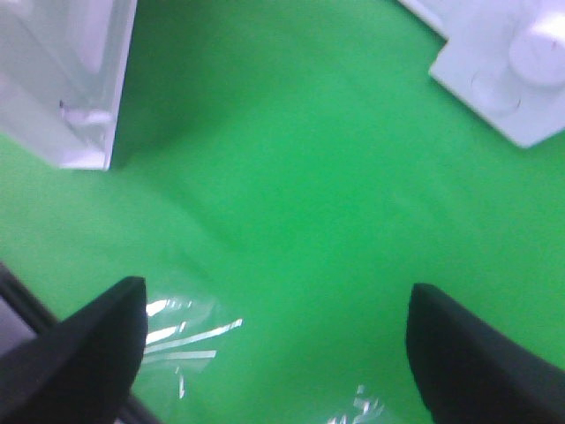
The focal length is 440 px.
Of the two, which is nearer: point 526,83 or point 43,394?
point 43,394

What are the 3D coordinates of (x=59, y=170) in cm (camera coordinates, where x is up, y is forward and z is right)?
(1.8, 30.8, -15.4)

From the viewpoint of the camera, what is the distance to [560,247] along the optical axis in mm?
322

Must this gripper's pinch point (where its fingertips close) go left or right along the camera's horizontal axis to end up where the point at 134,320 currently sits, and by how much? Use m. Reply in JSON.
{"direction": "left", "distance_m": 0.035}

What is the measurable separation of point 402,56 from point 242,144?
148 millimetres

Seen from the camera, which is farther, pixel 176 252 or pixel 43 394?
pixel 176 252

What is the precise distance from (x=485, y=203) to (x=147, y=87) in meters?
0.264

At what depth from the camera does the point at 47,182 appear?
30.5cm

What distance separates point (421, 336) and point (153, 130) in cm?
25.9

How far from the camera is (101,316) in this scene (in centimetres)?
9.0

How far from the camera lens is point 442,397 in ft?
0.336

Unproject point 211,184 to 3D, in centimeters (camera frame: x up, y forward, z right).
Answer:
(0.8, 31.3, -5.1)

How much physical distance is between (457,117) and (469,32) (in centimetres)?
9.3

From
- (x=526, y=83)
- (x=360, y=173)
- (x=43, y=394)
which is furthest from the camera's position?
(x=360, y=173)

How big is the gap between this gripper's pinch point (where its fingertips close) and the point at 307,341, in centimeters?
18.6

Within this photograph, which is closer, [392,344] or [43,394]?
[43,394]

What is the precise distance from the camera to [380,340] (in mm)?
296

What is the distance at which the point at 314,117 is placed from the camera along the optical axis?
1.092 feet

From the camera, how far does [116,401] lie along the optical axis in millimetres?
98

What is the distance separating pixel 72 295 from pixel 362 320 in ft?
0.629

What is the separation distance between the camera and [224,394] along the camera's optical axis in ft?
0.936

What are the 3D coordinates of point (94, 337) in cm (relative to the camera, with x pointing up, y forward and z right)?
(-2.7, 8.4, -3.6)

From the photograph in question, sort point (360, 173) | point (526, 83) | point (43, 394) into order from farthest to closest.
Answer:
point (360, 173) → point (526, 83) → point (43, 394)

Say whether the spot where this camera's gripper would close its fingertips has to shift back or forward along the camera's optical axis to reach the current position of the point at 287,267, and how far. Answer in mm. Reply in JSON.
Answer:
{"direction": "forward", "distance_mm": 183}

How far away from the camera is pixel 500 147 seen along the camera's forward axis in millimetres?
342

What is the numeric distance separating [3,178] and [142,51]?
133mm

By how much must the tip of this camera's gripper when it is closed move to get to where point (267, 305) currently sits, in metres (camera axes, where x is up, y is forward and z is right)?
(-0.042, 0.177, -0.011)
